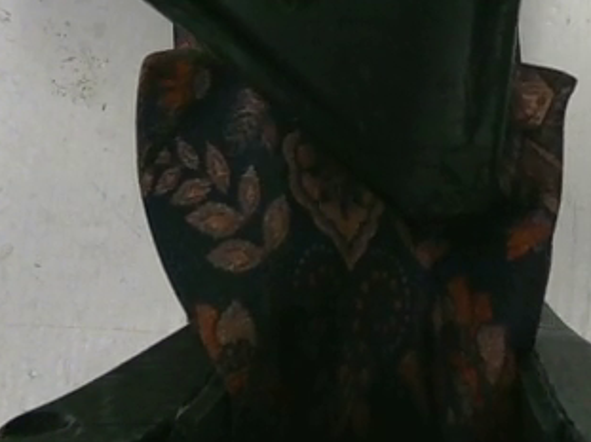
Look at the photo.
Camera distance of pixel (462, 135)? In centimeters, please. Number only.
9.1
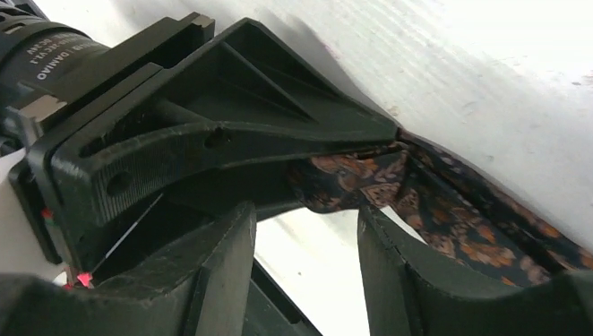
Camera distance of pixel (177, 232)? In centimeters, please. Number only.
15.3
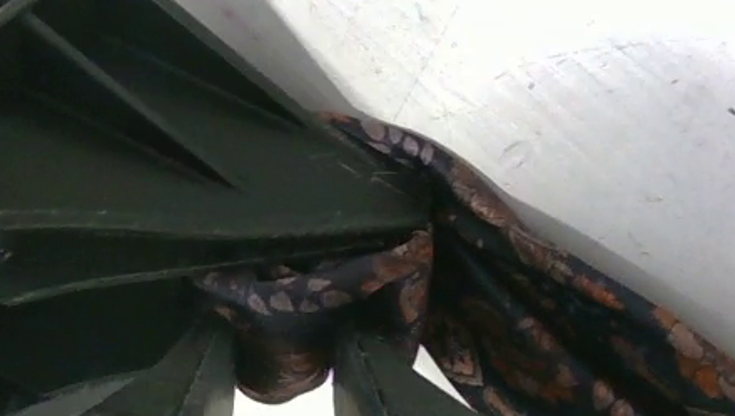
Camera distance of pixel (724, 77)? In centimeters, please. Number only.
10.3
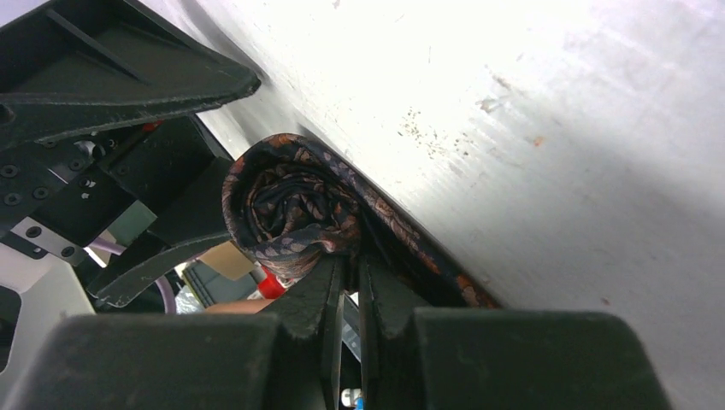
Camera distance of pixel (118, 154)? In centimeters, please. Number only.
18.6
